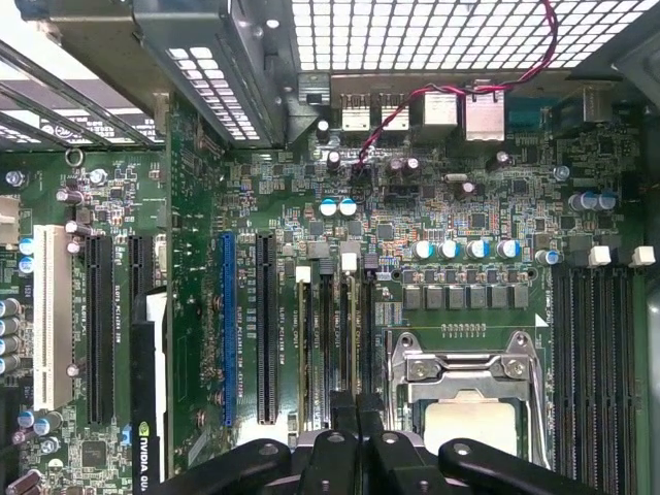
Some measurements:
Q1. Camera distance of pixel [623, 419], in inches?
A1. Approximately 7.7 in.

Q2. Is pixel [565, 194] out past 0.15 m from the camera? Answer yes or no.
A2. Yes.

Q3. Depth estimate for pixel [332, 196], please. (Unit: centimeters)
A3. Approximately 20.1 cm.

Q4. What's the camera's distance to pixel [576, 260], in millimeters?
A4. Approximately 180 mm.

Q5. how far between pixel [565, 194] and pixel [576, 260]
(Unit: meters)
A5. Approximately 0.039 m.

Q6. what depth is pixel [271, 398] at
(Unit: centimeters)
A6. Approximately 19.3 cm.

